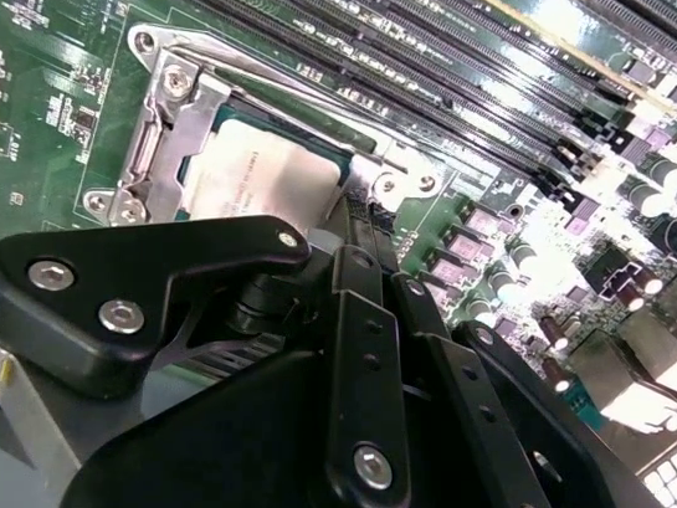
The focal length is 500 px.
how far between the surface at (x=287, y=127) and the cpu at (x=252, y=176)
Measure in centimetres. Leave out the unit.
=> 2
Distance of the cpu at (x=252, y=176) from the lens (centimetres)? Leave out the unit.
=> 15
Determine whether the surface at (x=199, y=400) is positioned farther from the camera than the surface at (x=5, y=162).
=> Nope
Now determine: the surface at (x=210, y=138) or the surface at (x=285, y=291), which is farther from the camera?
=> surface at (x=210, y=138)
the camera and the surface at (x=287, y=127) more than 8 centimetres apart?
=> Yep
